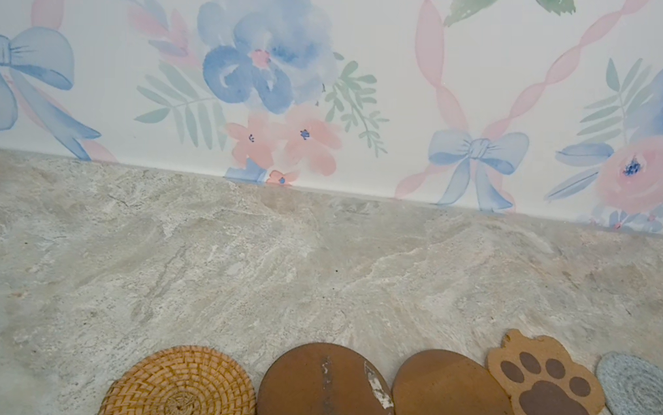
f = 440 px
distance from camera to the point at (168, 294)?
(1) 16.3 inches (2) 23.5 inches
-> (1)
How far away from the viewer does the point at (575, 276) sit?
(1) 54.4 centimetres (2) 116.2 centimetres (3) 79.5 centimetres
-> (1)
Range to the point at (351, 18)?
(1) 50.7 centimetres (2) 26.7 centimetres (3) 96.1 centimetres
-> (1)
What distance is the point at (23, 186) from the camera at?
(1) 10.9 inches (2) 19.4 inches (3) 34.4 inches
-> (2)
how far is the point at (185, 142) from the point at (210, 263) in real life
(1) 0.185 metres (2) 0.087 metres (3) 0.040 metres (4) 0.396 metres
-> (1)
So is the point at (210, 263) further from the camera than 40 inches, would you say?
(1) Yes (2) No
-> (2)
